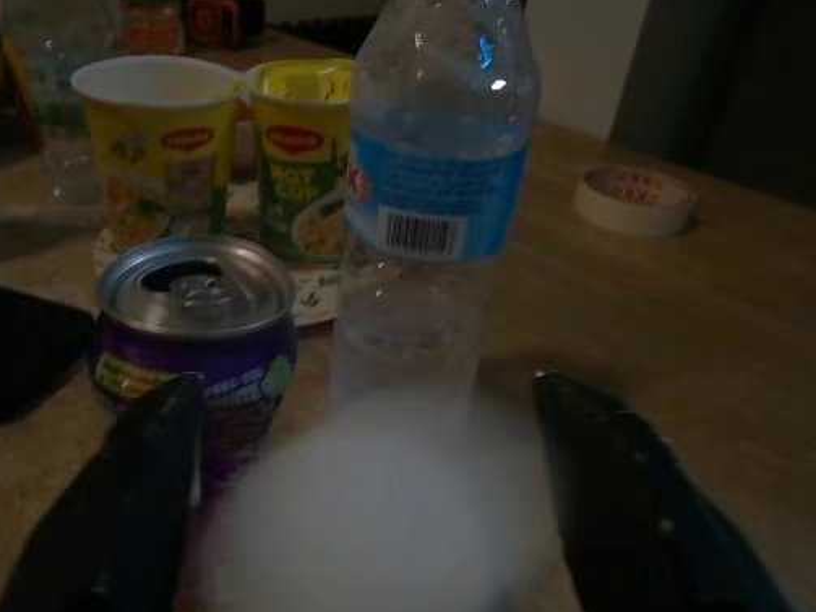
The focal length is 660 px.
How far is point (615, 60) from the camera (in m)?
0.613
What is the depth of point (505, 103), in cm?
19.7
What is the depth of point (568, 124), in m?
0.674
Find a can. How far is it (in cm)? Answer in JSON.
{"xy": [195, 343], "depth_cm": 15.9}
